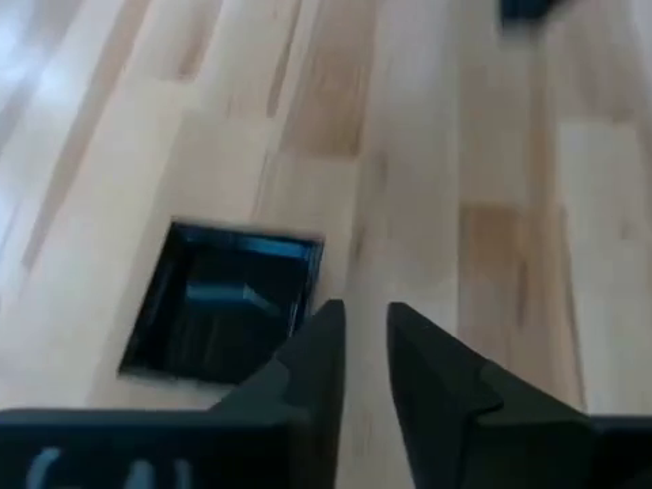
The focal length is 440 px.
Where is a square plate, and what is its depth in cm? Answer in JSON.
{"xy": [226, 302], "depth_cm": 17.7}
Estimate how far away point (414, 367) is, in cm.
8.1
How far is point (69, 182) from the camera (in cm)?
21.1
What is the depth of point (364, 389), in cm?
16.0
